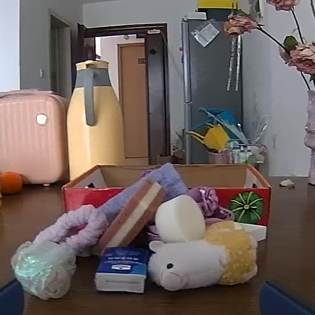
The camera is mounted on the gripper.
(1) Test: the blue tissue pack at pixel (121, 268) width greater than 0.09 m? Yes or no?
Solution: No.
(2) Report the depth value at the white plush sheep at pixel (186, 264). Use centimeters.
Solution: 37 cm.
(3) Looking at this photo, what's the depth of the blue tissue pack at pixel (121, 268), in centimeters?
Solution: 38 cm.
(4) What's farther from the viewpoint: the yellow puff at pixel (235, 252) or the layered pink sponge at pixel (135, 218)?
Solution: The layered pink sponge.
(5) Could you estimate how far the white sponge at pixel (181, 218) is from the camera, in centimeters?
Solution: 42 cm.
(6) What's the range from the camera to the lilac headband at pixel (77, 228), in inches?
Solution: 18 in.
